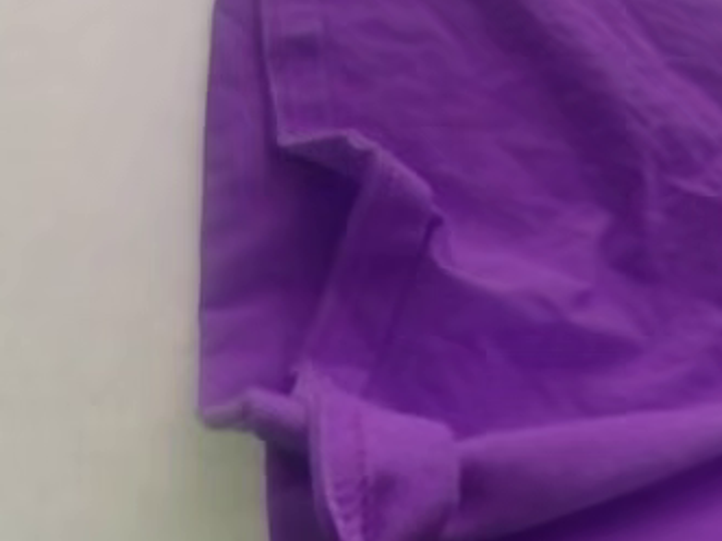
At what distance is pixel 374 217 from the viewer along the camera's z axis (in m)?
0.238

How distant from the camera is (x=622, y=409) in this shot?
239mm

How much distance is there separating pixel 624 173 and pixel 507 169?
0.046 m

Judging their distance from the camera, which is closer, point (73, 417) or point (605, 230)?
point (73, 417)

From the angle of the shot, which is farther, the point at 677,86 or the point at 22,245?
the point at 677,86

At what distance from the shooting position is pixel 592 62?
0.898 feet

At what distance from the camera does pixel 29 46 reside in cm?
24.6

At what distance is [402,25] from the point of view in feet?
0.883

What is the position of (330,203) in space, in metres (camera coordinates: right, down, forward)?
(-0.010, -0.022, 0.245)

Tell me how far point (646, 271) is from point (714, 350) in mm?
39

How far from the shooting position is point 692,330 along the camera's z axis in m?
0.255

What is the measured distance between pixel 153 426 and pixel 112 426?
0.042 feet

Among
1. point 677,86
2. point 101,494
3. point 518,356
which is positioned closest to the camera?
point 101,494

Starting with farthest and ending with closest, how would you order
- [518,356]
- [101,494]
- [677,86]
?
[677,86]
[518,356]
[101,494]

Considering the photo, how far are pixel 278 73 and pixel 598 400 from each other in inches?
6.13

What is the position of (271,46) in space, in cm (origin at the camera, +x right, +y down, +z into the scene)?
(-3.1, -8.0, 25.8)

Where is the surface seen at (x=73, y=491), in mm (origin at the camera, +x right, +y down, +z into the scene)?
(-87, 65, 208)

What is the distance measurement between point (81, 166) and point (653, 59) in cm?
22.5

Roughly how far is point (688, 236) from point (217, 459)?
18.6 centimetres

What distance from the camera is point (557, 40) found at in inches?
10.83

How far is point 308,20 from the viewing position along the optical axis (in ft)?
0.863

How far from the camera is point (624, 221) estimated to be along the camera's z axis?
26.3 cm
